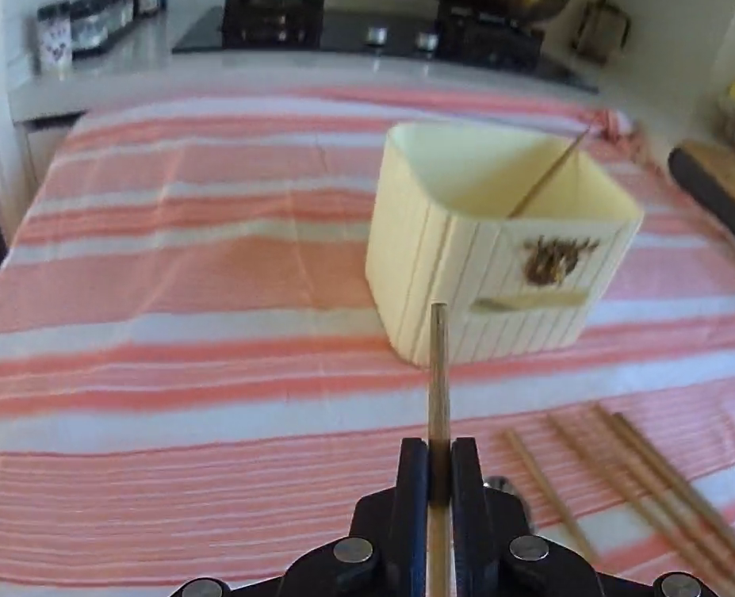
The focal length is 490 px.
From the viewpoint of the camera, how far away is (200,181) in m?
0.482

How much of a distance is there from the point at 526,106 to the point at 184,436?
25.65 inches

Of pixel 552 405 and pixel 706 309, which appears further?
pixel 706 309

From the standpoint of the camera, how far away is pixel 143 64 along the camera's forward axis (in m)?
0.618

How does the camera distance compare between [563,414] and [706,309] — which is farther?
[706,309]

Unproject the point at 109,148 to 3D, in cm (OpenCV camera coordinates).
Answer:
(-32.4, -18.6, 52.7)

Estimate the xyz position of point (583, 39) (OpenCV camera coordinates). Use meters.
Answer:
(0.548, -0.704, 1.081)

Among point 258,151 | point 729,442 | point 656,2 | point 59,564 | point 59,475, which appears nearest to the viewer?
point 59,564

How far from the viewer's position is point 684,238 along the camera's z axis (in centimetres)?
53.5

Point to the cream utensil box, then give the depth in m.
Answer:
[502,246], 0.274 m

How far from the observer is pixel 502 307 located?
0.312 meters

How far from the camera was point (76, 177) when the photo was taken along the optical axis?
1.583 feet

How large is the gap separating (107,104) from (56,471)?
54.8 centimetres

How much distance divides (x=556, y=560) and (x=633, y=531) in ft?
0.842

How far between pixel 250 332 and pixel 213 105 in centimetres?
39.5

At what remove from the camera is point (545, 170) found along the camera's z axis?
1.218 feet

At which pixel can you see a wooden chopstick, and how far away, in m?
[438, 373], 0.143 m

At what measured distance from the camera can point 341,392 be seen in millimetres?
316

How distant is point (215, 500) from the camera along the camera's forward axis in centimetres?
25.1
